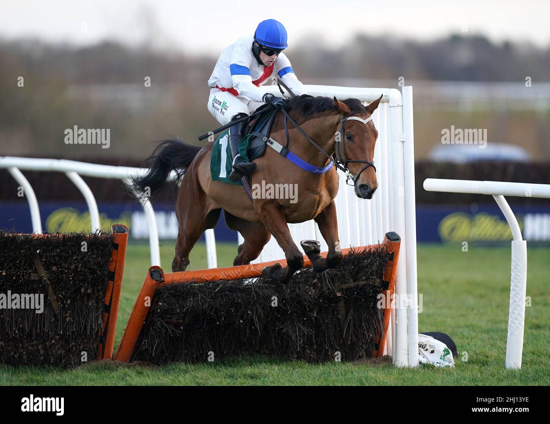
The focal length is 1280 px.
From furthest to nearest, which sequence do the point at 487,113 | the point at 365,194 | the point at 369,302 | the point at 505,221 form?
the point at 487,113, the point at 505,221, the point at 369,302, the point at 365,194

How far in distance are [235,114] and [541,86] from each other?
56.6 metres

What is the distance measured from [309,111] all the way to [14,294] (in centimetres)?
240

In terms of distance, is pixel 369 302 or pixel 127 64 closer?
pixel 369 302

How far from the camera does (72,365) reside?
8.96m

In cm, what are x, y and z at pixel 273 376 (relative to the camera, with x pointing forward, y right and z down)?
(856, -1, 110)

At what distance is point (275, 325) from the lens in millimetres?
9359

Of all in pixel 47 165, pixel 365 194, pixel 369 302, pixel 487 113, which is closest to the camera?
pixel 365 194

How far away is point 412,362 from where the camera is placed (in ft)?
30.8

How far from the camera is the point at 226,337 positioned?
30.9 ft

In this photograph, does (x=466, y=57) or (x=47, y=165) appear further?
(x=466, y=57)

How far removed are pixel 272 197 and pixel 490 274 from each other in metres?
13.3

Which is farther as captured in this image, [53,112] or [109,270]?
[53,112]

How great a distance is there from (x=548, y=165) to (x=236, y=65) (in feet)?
74.9

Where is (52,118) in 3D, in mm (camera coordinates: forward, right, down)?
(50562, -8793, -3691)

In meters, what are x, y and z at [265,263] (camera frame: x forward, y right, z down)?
(9.37, -0.07, 0.38)

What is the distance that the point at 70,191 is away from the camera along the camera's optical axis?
2969 centimetres

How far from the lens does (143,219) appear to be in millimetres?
25906

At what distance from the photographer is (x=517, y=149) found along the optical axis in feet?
177

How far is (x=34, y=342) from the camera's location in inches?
349

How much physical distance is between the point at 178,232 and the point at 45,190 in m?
18.9

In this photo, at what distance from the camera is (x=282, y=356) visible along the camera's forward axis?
9469 mm

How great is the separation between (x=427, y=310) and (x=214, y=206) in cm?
534
